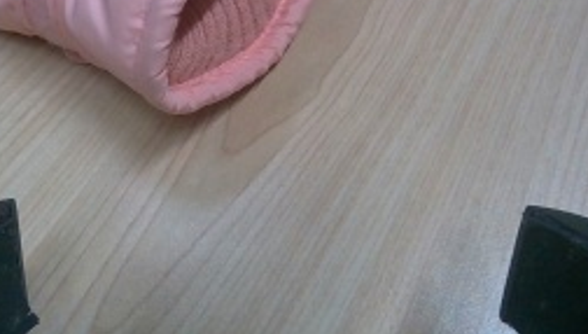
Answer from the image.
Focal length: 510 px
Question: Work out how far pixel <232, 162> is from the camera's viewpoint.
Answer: The depth of pixel <232, 162> is 13.9 cm.

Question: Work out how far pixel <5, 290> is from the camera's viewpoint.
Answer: The depth of pixel <5, 290> is 7.6 cm.

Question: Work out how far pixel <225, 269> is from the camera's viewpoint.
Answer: The depth of pixel <225, 269> is 12.0 cm.

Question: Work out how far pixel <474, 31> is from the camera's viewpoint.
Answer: The depth of pixel <474, 31> is 17.2 cm.

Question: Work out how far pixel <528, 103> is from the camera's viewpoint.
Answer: The depth of pixel <528, 103> is 15.4 cm.

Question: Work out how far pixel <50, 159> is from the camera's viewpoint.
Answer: The depth of pixel <50, 159> is 13.7 cm.

